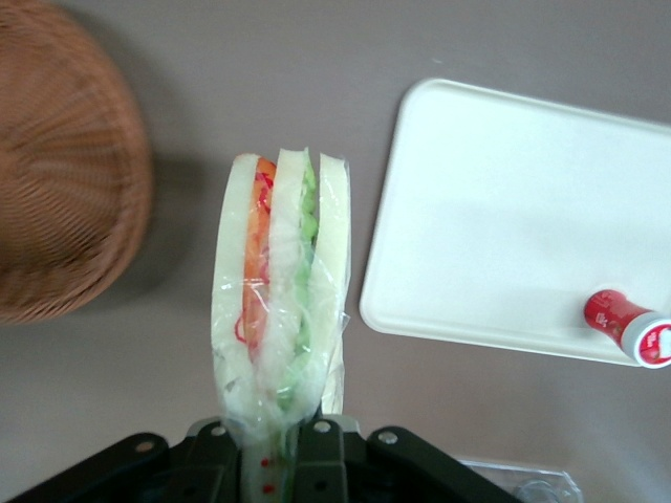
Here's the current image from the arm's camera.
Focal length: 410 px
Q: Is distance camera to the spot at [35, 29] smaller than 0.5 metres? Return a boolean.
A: true
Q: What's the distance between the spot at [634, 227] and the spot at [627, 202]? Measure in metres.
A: roughly 0.031 metres
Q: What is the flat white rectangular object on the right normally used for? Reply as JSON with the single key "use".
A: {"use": "carrying or serving food and other items"}
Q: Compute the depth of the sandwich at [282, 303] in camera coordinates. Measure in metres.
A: roughly 0.117 metres
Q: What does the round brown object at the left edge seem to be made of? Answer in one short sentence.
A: It seems to be made of woven wicker or rattan.
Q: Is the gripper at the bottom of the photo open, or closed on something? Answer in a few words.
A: Closed on the wrapped sandwich
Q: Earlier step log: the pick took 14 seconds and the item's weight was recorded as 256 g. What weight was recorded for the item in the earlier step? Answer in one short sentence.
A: The recorded weight was 256 g.
